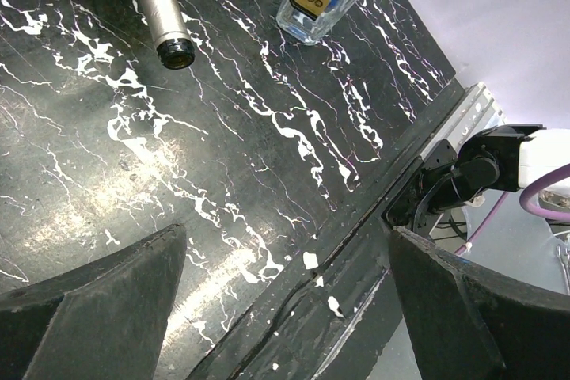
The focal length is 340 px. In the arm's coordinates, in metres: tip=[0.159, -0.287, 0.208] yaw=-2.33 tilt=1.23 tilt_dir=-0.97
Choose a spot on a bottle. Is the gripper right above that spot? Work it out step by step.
Bottle: pixel (308, 17)
Spot straight below the gripper: (182, 266)
Gap right in the picture ≈ 0.119 m
Gap up in the picture ≈ 0.309 m
Picture right, in the arm's axes = (cos(yaw), sin(yaw)) = (cos(-2.33), sin(-2.33)) = (-0.688, -0.725)
Picture up, in the arm's axes = (-sin(yaw), cos(yaw)) = (0.725, -0.688)
Move = gap right × picture right + gap up × picture up = 0.119 × (-0.688, -0.725) + 0.309 × (0.725, -0.688) = (0.142, -0.299) m
Goal = tip + move = (0.159, -0.287) + (0.142, -0.299) = (0.301, -0.586) m
Distance to move = √(0.142² + (-0.299)²) = 0.331 m
Lined up (within 0.02 m)? 0.331 ≥ 0.02, so no
